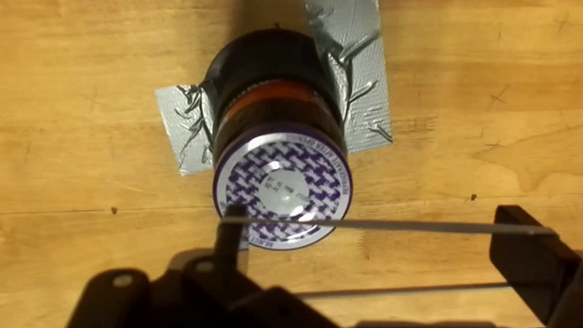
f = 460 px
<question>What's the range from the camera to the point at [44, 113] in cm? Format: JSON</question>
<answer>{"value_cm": 33.0}</answer>
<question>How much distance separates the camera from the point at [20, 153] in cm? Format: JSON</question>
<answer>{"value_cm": 34.2}</answer>
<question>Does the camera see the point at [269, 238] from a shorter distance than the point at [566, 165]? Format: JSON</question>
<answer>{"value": true}</answer>
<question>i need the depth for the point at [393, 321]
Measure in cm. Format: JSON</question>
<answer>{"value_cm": 43.3}</answer>
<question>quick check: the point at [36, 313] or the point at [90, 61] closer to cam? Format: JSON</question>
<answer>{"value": "point at [90, 61]"}</answer>
